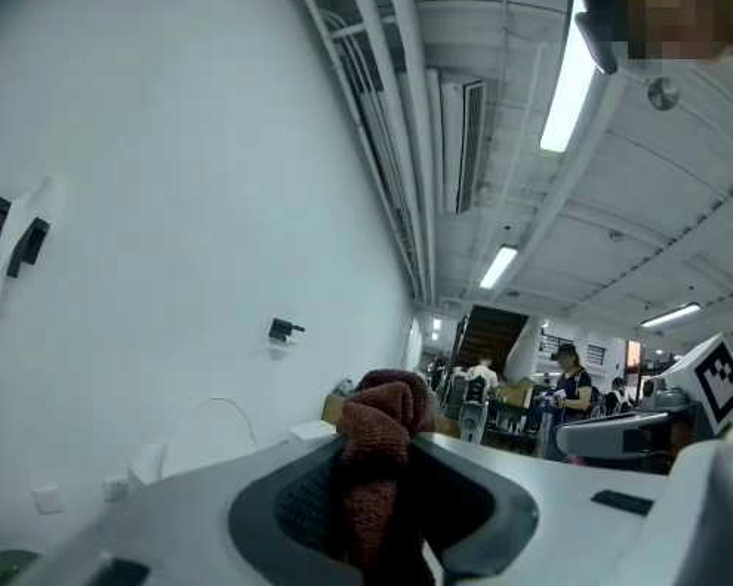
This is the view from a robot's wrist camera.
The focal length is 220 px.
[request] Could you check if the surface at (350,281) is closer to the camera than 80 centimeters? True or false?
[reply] false
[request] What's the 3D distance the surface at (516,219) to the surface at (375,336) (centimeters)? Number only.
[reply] 217.3
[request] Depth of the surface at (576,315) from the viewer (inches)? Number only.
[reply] 129.3
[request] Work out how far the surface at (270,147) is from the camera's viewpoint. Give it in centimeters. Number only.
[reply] 89.8
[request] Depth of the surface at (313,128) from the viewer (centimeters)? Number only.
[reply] 111.9
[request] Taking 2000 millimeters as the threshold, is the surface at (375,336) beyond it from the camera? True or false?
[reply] true
